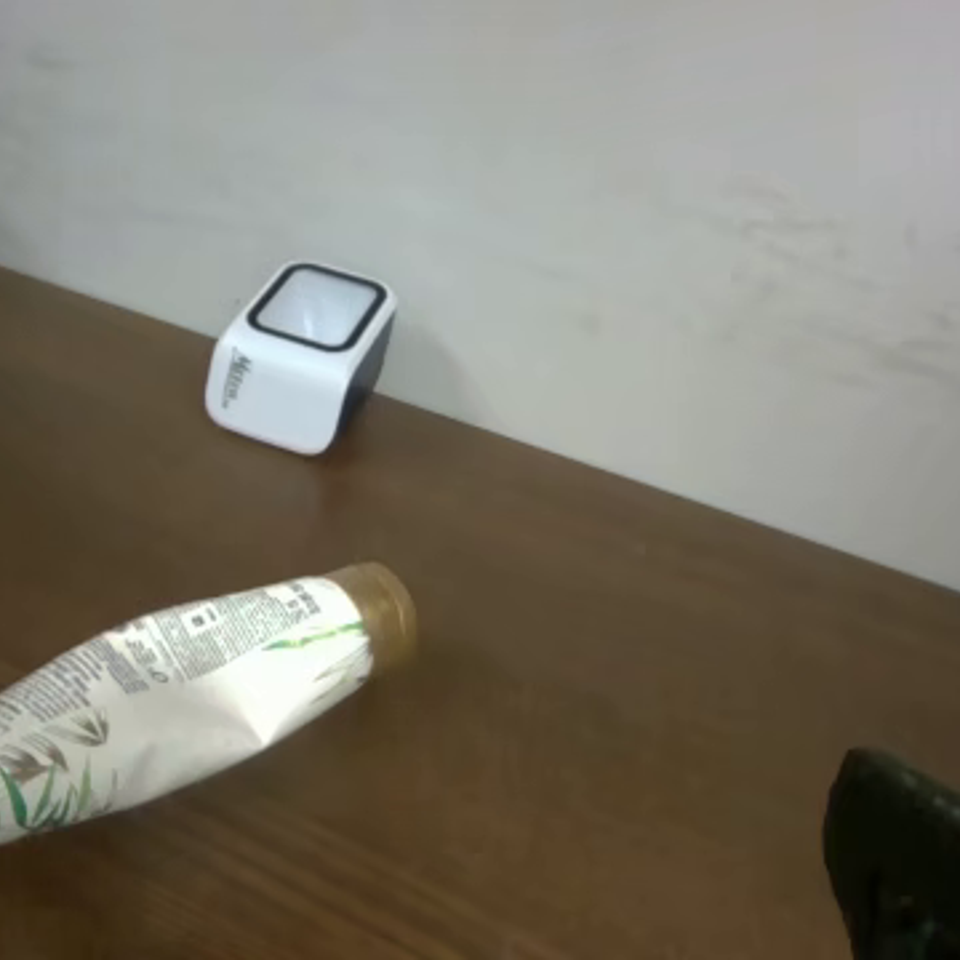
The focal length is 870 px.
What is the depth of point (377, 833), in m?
0.31
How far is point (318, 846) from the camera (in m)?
0.30
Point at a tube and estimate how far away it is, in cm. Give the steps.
Location: (204, 681)
Opposite edges: (142, 617), (209, 773)
Size in pixels = sqrt((209 - 142)^2 + (773 - 617)^2) = 170 px
Real size ≈ 6.2 cm
Depth = focal length * real size / size in pixels = 870 * 6.2 / 170 = 31.7 cm
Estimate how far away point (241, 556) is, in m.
0.44
